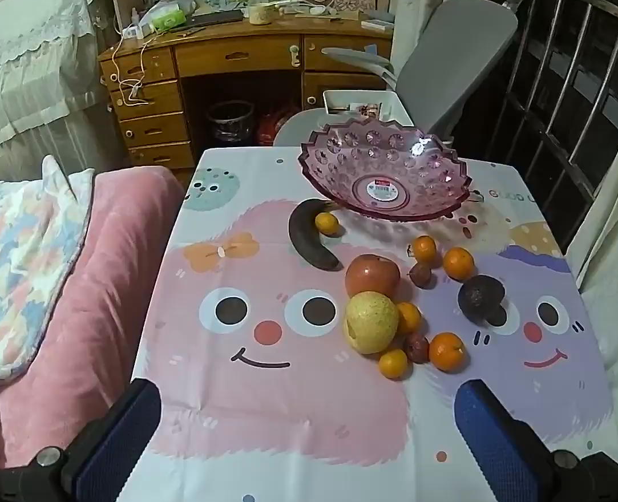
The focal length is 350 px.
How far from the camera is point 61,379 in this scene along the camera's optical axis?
48.4cm

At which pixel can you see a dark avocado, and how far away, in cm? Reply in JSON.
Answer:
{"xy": [480, 298], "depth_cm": 39.7}

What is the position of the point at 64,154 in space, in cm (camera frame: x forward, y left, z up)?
(131.4, 113.7, 48.1)

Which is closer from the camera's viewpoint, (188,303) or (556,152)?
(188,303)

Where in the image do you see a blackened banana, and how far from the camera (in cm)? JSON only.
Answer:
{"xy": [309, 242], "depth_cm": 48.3}

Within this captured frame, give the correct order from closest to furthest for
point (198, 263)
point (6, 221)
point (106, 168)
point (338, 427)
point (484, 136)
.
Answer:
point (338, 427)
point (198, 263)
point (6, 221)
point (484, 136)
point (106, 168)

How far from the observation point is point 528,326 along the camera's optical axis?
0.422 meters

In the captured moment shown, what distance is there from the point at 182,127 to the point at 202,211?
1046 mm

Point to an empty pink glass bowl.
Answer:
(383, 174)

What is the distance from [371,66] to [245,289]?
98.4cm

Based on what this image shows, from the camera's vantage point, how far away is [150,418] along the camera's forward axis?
0.303ft

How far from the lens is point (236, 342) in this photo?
411mm

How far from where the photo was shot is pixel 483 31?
2.074 feet

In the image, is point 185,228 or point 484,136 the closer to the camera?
point 185,228

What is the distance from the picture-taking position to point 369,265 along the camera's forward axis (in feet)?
1.368

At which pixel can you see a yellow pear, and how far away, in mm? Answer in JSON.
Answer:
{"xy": [370, 322], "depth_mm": 357}

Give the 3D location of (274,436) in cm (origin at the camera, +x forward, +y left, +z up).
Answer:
(33.8, 3.7, -19.7)

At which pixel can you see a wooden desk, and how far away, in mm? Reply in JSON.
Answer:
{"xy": [238, 51], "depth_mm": 1167}

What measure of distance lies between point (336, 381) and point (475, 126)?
3.343 ft

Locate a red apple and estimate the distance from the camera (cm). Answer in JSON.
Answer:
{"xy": [372, 275], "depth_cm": 41.0}

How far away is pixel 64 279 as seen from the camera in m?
0.617

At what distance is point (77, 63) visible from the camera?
1.089 meters

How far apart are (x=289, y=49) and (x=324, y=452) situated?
4.223ft
